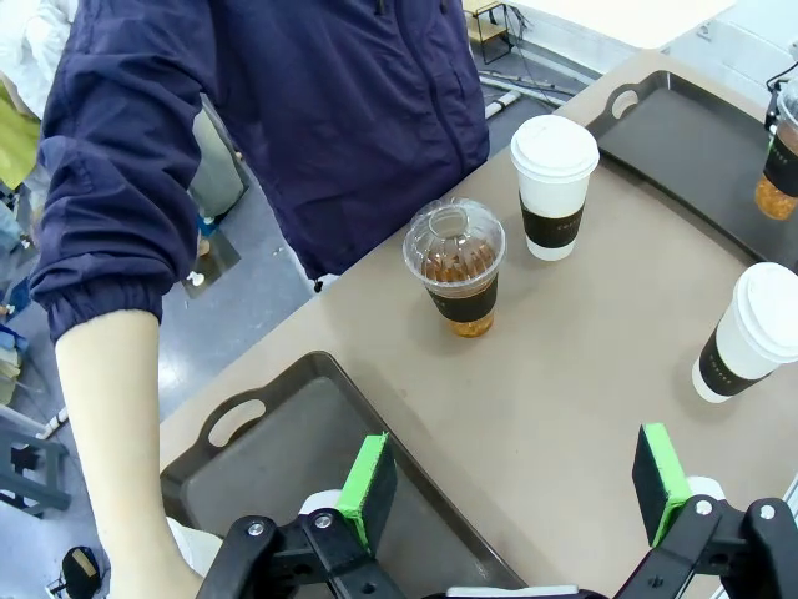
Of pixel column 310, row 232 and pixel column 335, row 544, pixel column 335, row 544 is higher.
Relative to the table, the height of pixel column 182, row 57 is 347 millimetres.
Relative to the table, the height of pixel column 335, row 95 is 218 millimetres.
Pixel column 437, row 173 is 44 millimetres above the table.
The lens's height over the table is 467 millimetres.
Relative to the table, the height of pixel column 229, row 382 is 0 millimetres.
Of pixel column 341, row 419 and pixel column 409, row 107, pixel column 409, row 107 is higher.
